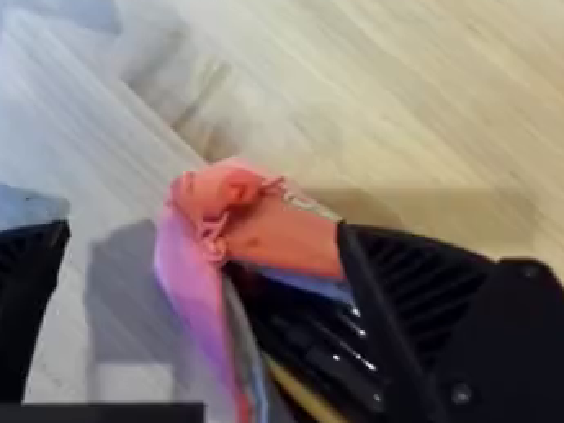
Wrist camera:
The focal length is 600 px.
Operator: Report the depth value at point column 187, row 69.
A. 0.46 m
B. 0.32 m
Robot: B
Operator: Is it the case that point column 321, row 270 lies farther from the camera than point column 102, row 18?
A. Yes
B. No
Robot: B
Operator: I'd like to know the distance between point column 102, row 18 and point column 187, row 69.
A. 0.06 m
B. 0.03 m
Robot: A
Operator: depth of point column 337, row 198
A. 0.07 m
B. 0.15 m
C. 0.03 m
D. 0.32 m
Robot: D
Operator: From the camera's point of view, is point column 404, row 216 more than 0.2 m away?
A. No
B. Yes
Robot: B
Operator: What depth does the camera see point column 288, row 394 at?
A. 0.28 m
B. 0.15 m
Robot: A
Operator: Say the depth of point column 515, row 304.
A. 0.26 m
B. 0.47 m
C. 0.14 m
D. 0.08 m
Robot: C
